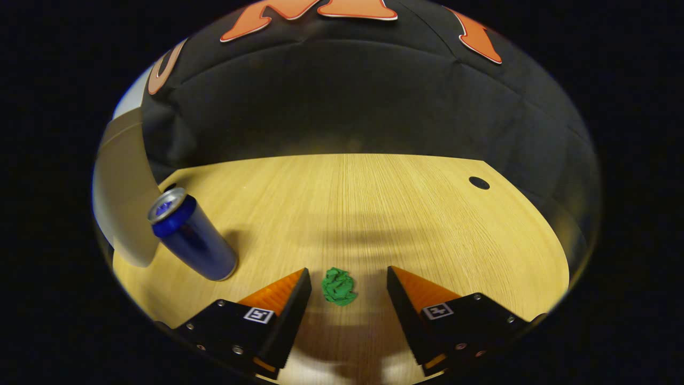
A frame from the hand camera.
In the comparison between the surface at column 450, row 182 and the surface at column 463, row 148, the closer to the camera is the surface at column 450, row 182.
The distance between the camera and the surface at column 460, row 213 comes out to 22 centimetres.
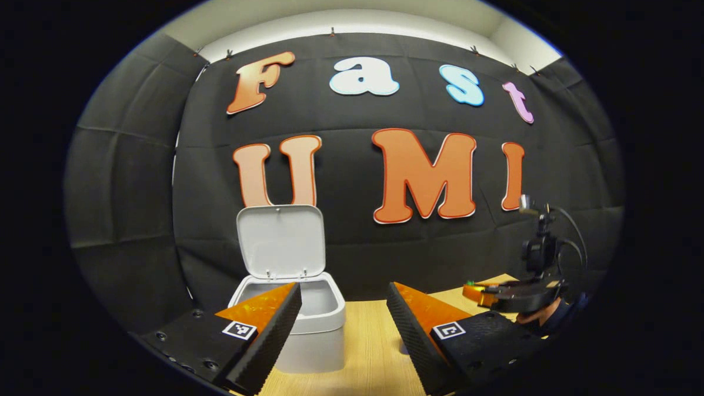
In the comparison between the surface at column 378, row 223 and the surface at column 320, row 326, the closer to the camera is the surface at column 320, row 326.
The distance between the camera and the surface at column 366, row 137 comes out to 56 centimetres.
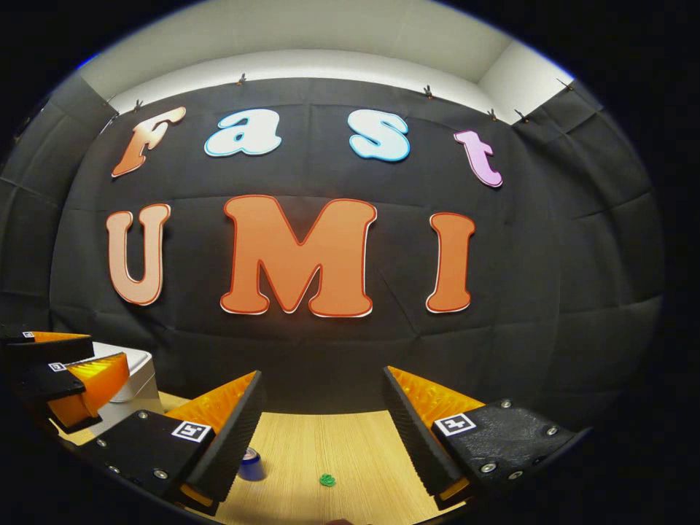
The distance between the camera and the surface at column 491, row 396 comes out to 66 centimetres.
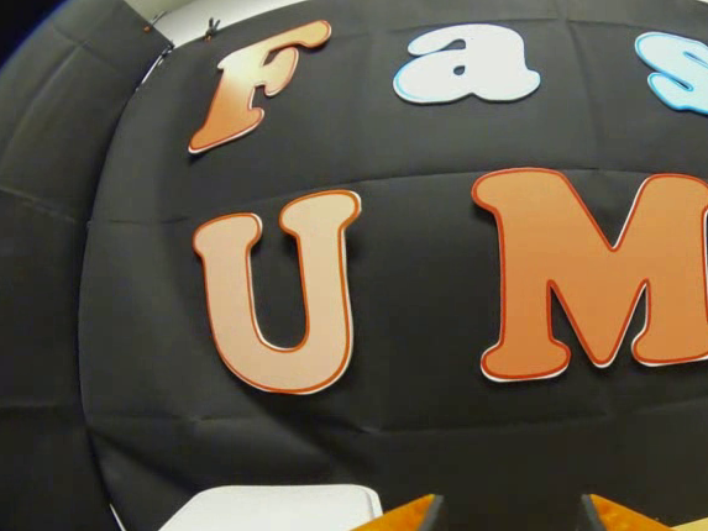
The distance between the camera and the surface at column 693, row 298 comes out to 41 centimetres.
